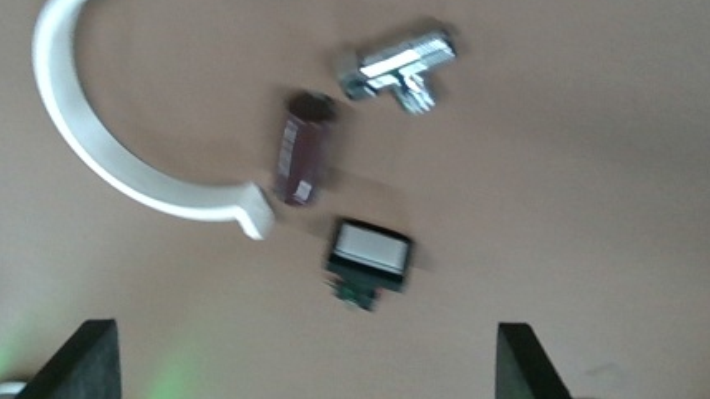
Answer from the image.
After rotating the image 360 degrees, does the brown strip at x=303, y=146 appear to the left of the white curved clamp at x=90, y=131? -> No
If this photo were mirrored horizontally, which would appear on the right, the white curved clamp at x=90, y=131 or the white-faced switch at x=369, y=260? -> The white curved clamp
